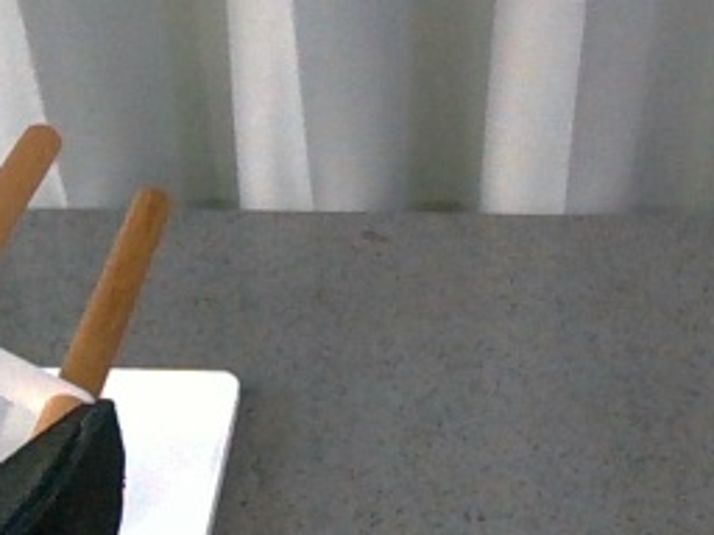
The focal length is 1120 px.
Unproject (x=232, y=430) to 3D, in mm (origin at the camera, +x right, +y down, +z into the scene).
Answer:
(-54, 72, 507)

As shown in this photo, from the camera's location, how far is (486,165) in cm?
66.4

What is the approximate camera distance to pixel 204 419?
19.81 inches

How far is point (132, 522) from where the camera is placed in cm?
45.5

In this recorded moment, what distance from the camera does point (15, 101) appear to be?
2.059ft

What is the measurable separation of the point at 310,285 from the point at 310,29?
0.448ft

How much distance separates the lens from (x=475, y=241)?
0.635m

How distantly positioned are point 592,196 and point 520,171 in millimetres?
50

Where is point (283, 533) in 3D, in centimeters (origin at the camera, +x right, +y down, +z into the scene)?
(-2.8, 10.6, 45.5)

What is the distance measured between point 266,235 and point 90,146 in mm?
113

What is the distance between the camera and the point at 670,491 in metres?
0.467

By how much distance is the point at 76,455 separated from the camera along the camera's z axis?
0.093 meters

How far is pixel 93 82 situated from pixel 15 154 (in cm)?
21.5

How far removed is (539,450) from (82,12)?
33.6 cm

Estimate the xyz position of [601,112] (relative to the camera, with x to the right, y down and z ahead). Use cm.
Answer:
(14.1, -8.9, 62.7)

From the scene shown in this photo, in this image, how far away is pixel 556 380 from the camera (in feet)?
1.739

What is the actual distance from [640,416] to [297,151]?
25.1 centimetres

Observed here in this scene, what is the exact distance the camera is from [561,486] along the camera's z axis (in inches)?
18.57
